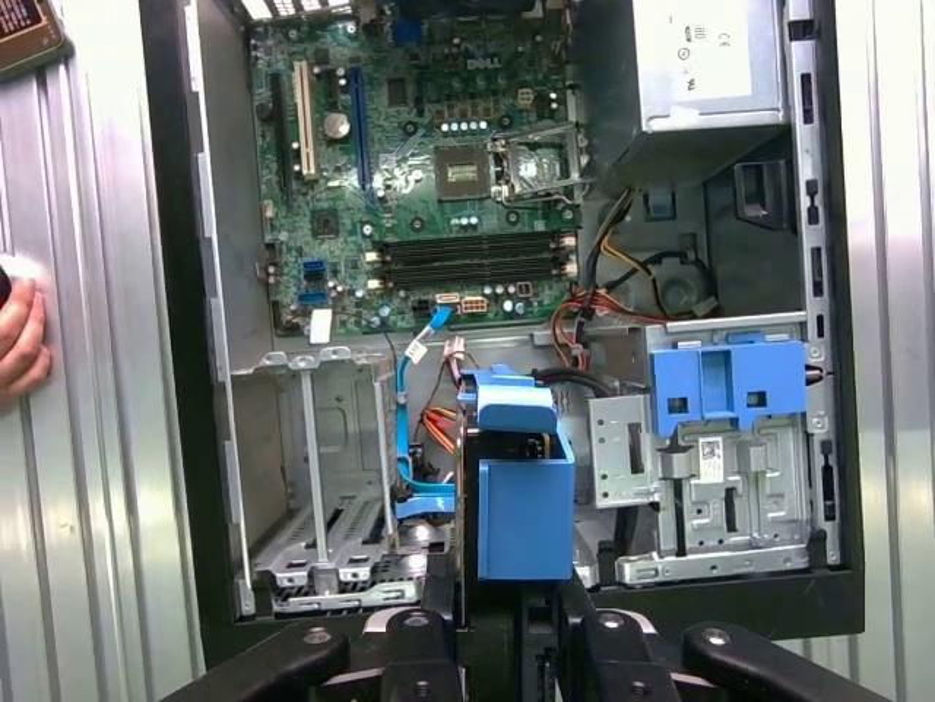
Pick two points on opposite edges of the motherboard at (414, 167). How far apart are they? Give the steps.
Real size ≈ 24.6 cm
Endpoints: (260, 178), (579, 157)
Size in the image = sqrt((579 - 260)^2 + (178 - 157)^2) = 320 px
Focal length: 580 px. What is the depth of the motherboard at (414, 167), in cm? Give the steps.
Depth = focal length * real size / size in the image = 580 * 24.6 / 320 = 44.6 cm
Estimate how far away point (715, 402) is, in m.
0.310
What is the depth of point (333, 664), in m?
0.101
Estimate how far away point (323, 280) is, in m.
0.450
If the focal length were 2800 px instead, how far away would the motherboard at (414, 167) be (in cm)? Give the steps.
Depth = focal length * real size / size in the image = 2800 * 24.6 / 320 = 215.2 cm
